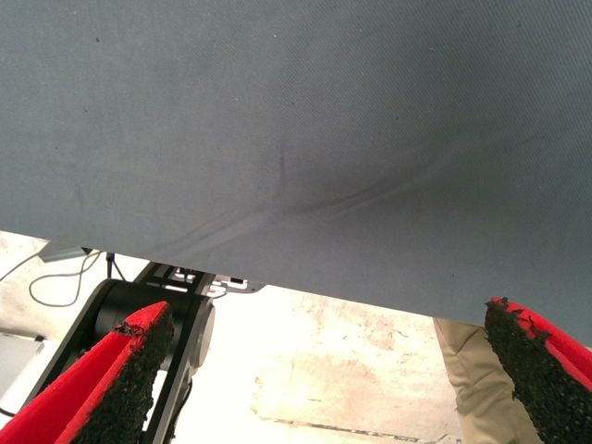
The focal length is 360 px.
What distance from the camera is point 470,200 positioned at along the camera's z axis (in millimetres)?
205

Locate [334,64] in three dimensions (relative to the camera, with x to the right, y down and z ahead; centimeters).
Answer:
(1.6, -7.2, 16.7)

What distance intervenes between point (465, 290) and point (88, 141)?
25.9 cm

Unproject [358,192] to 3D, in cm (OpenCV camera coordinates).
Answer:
(3.3, -1.4, 20.8)

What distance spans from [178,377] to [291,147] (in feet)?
1.428

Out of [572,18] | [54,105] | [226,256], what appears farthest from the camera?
[226,256]

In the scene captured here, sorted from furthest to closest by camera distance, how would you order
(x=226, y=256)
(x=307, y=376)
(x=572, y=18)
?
1. (x=307, y=376)
2. (x=226, y=256)
3. (x=572, y=18)

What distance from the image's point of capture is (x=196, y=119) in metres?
0.188

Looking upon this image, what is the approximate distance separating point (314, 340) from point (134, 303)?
132.3cm

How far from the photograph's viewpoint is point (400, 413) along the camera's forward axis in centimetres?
204.8

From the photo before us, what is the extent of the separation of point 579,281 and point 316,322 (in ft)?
4.910

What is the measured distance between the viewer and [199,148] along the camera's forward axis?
0.198 metres

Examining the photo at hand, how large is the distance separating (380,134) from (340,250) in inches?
3.28

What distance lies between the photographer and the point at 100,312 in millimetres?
523

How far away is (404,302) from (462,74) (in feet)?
0.525

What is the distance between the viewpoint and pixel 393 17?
0.506ft

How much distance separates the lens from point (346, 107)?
17.9cm

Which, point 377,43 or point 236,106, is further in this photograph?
point 236,106

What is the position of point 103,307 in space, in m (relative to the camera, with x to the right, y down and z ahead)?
(-0.296, 0.134, 0.525)

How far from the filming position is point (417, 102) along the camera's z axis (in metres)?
0.175

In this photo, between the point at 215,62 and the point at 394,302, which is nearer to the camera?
the point at 215,62

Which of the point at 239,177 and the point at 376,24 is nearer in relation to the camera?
the point at 376,24

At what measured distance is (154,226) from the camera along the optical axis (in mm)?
233
